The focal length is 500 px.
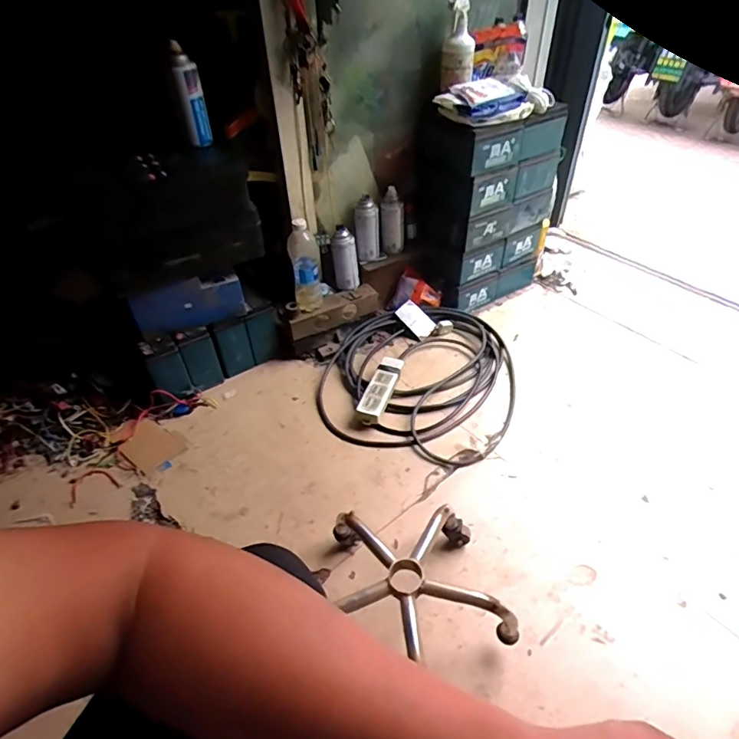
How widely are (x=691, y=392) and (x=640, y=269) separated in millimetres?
580

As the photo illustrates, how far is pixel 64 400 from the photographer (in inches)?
43.76

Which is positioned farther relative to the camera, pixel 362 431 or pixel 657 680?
pixel 362 431

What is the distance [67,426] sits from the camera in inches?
43.71

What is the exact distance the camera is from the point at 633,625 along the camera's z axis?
80.7 centimetres

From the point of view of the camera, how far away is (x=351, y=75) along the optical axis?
44.16 inches

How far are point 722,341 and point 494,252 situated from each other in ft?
2.185

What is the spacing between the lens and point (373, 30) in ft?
3.607

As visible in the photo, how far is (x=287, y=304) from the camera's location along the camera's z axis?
121.7 cm

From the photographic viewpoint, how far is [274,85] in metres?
1.027

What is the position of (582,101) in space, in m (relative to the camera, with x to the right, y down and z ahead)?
(0.659, -0.827, 1.546)

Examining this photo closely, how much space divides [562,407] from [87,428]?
1069 millimetres

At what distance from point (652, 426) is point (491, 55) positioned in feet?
3.151

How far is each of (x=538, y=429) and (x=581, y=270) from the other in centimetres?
72.9

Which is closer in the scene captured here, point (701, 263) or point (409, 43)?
point (409, 43)

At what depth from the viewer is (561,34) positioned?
1.499m

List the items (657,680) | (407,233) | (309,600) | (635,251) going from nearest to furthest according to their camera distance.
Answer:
(309,600) → (657,680) → (407,233) → (635,251)

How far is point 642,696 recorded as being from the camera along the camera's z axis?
73.8 cm

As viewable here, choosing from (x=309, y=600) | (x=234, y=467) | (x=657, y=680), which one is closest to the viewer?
(x=309, y=600)

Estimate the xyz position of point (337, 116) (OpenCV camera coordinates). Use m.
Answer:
(-0.073, -0.580, 1.145)

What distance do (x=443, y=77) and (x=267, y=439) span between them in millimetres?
950

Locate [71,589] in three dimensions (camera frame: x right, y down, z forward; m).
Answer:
(-0.147, 0.109, 0.248)
